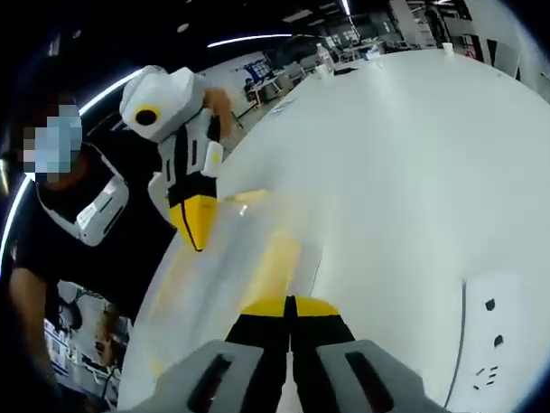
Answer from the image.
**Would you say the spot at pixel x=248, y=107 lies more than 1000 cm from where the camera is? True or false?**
False.

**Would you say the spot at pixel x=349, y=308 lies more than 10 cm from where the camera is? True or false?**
True.

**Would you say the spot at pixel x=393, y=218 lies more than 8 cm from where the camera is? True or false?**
True.

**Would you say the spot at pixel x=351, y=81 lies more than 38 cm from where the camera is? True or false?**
True.

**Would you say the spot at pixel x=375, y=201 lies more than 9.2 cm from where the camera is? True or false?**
True.

